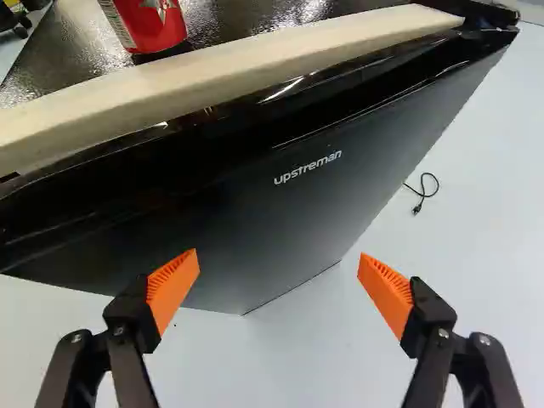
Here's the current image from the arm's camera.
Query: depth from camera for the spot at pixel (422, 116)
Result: I'd estimate 23.0 centimetres.
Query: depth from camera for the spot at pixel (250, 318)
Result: I'd estimate 74.5 centimetres.
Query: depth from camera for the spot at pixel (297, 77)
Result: I'd estimate 16.7 centimetres.
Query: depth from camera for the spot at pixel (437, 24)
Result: I'd estimate 18.5 centimetres.
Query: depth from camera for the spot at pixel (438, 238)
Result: I'd estimate 93.3 centimetres.
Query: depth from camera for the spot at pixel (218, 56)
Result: I'd estimate 15.9 centimetres.
